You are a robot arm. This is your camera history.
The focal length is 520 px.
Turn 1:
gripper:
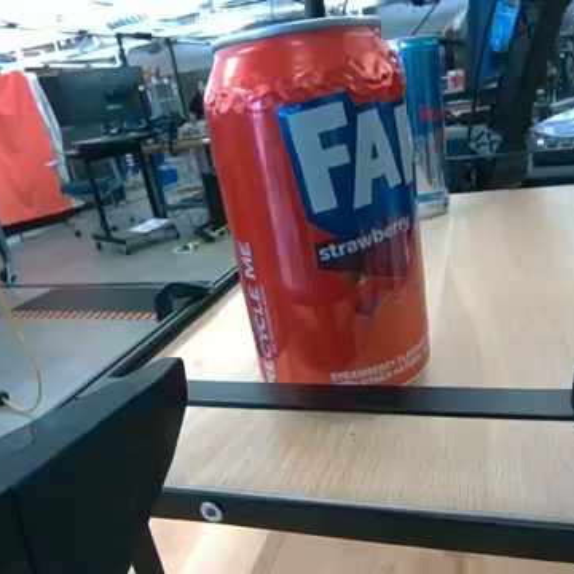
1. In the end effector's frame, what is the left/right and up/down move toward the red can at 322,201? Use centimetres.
left: 1.4, up: 2.4
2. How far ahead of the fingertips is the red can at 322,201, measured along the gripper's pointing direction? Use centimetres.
7.9
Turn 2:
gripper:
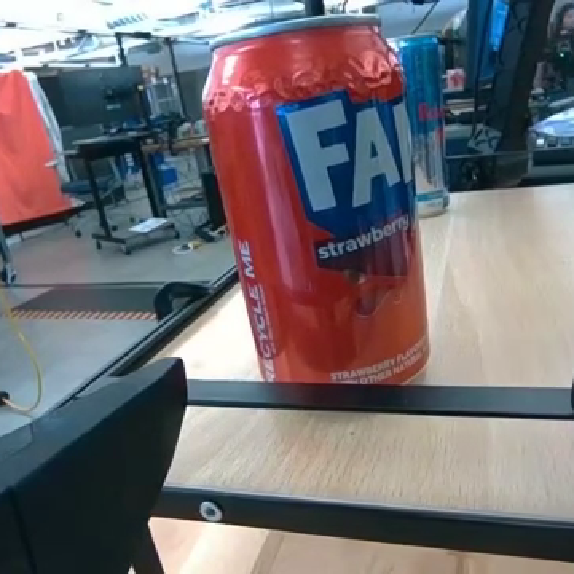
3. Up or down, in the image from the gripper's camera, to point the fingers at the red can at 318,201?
up
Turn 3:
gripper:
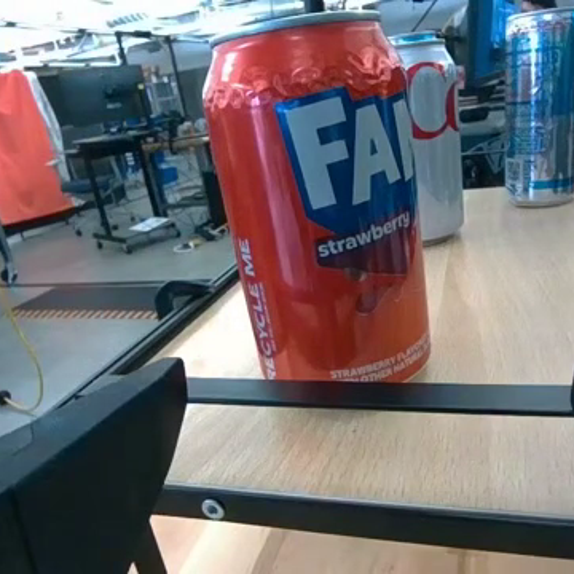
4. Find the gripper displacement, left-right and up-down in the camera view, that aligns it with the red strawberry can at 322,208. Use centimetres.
left: 1.4, up: 2.2
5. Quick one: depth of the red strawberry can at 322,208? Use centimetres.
17.6
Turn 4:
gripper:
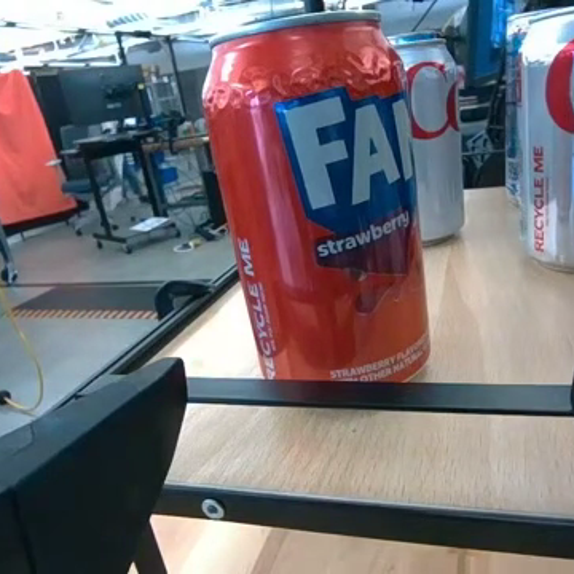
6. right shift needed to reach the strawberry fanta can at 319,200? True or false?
False.
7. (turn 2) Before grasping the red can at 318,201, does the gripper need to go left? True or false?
True.
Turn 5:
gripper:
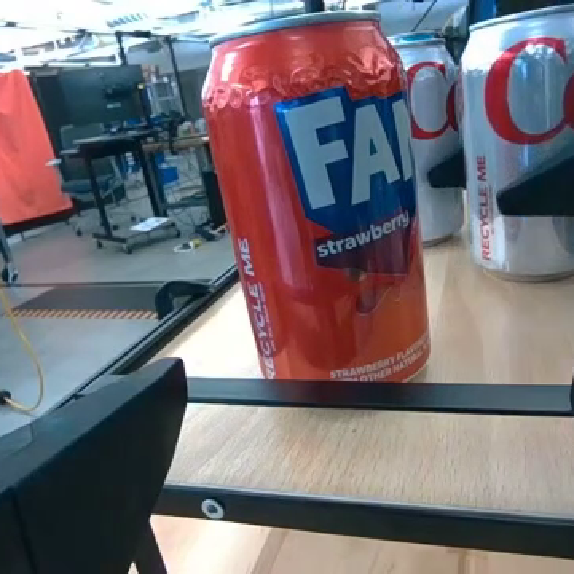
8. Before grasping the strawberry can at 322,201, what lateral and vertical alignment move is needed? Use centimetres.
left: 1.4, up: 2.4
